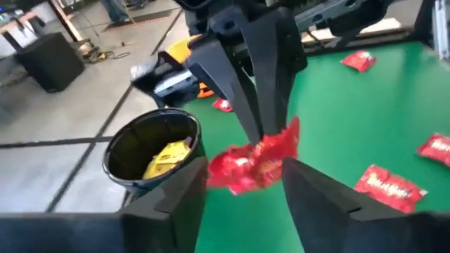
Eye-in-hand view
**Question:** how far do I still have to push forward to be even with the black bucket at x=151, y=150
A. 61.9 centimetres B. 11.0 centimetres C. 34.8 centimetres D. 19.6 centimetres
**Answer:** C.

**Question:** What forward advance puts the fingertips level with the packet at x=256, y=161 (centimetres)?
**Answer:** 1.5 centimetres

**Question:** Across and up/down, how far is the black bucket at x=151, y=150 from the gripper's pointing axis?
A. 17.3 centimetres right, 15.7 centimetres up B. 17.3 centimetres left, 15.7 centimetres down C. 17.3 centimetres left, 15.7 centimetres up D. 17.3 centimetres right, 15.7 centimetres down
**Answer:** B.

